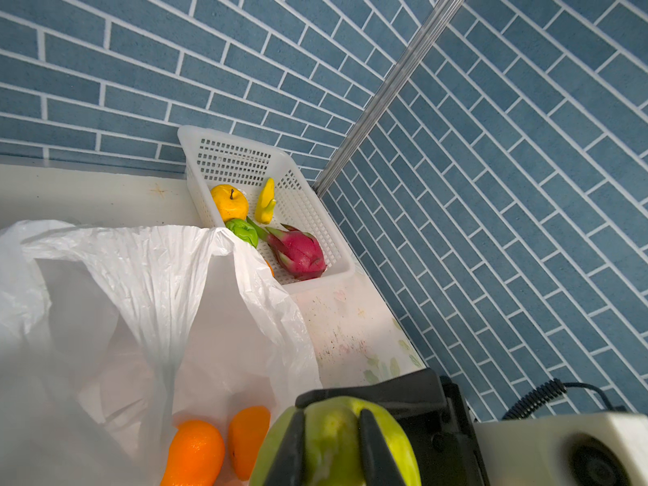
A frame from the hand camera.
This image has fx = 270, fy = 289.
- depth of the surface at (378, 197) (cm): 81
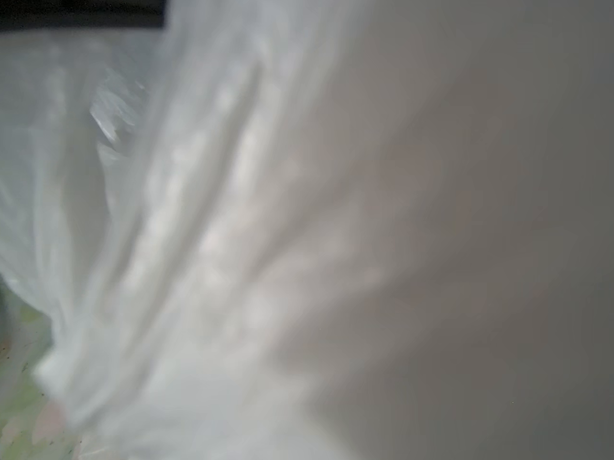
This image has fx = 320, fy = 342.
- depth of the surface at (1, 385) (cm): 40
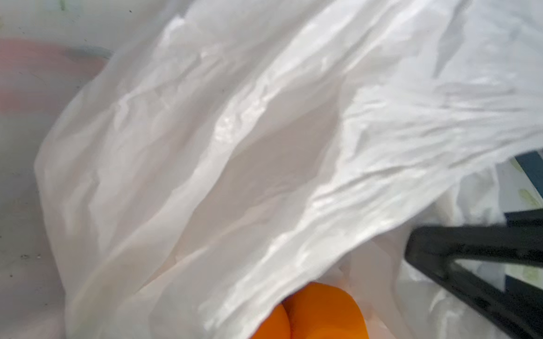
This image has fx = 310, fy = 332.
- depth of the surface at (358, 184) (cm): 8
